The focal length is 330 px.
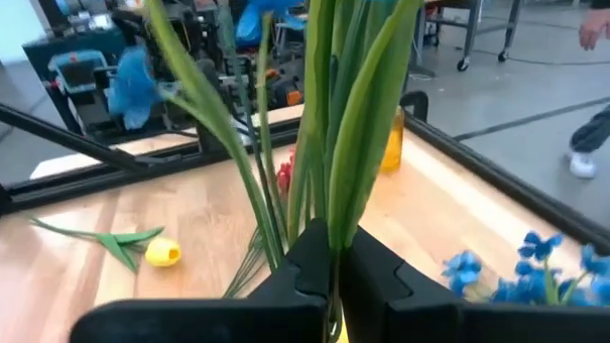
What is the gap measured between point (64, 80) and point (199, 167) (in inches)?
84.53

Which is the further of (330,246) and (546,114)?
(546,114)

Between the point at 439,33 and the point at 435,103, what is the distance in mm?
1859

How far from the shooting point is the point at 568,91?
2.815m

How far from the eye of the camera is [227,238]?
436 mm

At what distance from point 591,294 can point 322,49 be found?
38.3 centimetres

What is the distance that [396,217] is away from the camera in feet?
1.443

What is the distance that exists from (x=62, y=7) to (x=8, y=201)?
85.76 inches

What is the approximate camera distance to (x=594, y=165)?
191.2 cm

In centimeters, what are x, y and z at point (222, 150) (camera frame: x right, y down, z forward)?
(-15.4, -3.8, 60.7)

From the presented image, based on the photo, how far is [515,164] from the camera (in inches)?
79.70

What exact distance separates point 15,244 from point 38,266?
8.6cm

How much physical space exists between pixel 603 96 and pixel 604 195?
149.8cm

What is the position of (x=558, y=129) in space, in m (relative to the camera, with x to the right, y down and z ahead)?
(1.819, -0.300, 2.323)

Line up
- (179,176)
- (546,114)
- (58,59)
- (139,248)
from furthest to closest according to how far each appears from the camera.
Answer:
(546,114) → (58,59) → (179,176) → (139,248)

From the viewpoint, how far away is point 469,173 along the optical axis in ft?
1.661

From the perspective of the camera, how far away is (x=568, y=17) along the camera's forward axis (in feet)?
13.990

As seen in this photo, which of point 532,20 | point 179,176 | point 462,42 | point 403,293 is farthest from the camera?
point 532,20

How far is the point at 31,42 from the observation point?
208.5 centimetres

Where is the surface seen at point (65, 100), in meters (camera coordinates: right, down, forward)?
(-1.688, -0.500, 2.279)

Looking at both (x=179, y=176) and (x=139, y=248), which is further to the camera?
(x=179, y=176)

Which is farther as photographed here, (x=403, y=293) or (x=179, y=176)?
(x=179, y=176)

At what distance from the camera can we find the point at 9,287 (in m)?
0.401
